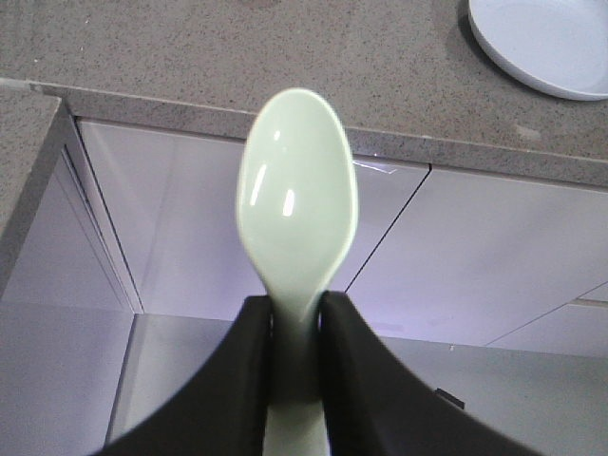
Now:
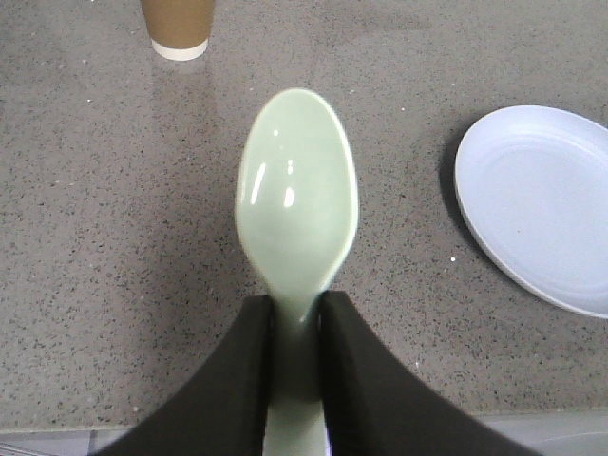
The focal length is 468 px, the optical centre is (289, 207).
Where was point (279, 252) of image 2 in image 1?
moved
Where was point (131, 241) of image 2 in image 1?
[228, 16]
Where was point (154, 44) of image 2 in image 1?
out of view
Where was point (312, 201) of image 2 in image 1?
moved
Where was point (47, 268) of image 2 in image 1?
[171, 21]
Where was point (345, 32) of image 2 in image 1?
out of view
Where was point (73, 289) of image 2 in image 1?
[189, 35]
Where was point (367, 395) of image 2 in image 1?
on the gripper
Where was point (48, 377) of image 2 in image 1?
[175, 76]
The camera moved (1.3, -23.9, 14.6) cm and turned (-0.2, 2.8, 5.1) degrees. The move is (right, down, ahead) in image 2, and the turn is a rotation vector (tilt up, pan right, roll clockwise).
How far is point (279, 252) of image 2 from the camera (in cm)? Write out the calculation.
Match in image 1: it moved, so can't triangulate
Depth ~ 12.0 cm
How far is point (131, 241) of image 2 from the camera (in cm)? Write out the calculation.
Match in image 1: (228, 16)
Lens distortion: small
Corrected for the turn = (228, 16) rotated by (0.2, -2.8, -5.1) degrees = (187, 20)
Parallax in y = 20 - 241 = -221 px
Pixels from centre = 20 - 207 = -187 px
Depth = (focal length * move down - pixels from centre * move ahead) / parallax = (468 * (-23.9) - (-187) * 14.6) / (-221) = (-11185.2 - (-2730.2)) / (-221) = -8455 / (-221) = 38.3 cm
